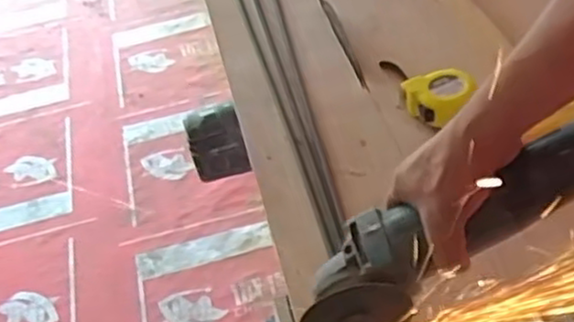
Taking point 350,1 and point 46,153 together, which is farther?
point 46,153

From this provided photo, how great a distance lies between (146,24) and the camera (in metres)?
2.607

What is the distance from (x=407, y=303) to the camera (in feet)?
1.883

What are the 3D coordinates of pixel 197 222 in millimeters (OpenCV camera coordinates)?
(-232, 160, 1876)

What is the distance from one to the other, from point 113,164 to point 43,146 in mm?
238

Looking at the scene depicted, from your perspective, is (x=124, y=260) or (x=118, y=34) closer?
(x=124, y=260)

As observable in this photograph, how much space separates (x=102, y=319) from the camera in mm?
1661

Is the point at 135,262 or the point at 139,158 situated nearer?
the point at 135,262

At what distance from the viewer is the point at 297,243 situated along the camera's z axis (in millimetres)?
706

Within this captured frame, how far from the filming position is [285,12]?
1016 millimetres

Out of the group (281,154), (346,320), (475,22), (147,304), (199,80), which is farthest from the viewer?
(199,80)

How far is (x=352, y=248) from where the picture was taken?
1.955ft

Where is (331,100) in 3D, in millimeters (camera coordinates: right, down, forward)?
(53, -72, 866)

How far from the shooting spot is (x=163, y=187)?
196.0 cm

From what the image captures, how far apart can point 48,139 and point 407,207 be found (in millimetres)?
1707

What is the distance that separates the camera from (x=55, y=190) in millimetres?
1954

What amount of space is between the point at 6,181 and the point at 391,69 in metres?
1.435

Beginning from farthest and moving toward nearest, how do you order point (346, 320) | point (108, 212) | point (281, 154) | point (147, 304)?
point (108, 212) > point (147, 304) > point (281, 154) > point (346, 320)

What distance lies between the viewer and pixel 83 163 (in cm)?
200.5

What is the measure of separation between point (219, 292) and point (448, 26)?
97.7cm

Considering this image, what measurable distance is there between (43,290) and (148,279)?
248 millimetres

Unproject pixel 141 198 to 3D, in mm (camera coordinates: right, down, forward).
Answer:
(-386, 101, 1926)

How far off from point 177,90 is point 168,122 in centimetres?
17.8
